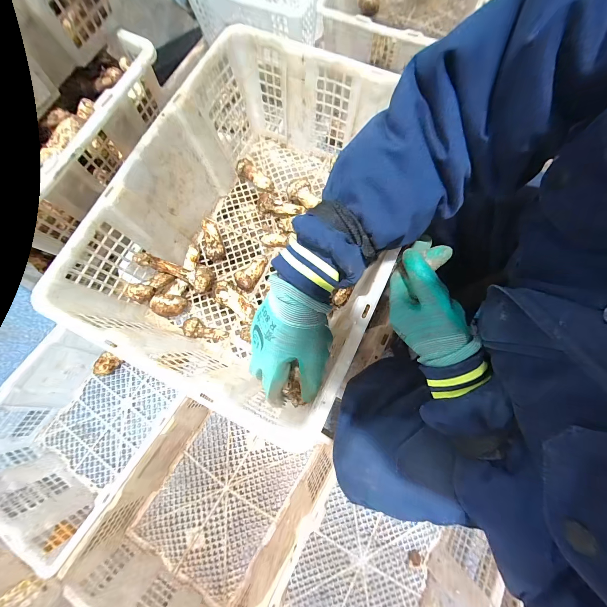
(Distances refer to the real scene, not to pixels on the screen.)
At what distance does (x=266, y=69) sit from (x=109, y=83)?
0.24 meters

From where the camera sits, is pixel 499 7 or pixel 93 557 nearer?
pixel 499 7

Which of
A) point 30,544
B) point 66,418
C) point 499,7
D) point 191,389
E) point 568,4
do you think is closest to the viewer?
point 568,4

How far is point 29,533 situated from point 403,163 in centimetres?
86.0

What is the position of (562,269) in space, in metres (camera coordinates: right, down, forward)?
(0.173, -0.023, 0.183)

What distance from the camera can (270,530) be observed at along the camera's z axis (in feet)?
2.13

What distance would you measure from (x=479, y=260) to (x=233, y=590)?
0.83 m

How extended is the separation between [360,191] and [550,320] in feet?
0.52

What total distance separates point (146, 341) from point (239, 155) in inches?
15.28

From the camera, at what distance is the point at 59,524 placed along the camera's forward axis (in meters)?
0.56

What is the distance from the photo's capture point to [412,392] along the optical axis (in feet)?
1.07

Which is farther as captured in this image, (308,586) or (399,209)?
(308,586)

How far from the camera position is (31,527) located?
1.723 ft

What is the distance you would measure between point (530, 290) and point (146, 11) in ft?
4.42

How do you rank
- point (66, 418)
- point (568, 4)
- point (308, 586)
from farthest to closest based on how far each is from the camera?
point (66, 418), point (308, 586), point (568, 4)

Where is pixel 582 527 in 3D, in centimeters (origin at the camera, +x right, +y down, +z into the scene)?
(14.4, 11.6, 14.2)

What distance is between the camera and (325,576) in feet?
2.03

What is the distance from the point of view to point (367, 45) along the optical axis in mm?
655

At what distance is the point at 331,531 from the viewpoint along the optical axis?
0.64 m

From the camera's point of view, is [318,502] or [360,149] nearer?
[360,149]

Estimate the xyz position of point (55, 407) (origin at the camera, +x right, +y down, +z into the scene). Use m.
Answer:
(-0.629, 0.262, 0.695)

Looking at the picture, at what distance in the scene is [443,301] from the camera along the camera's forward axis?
0.26 m

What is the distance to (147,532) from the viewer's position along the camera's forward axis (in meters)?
0.64
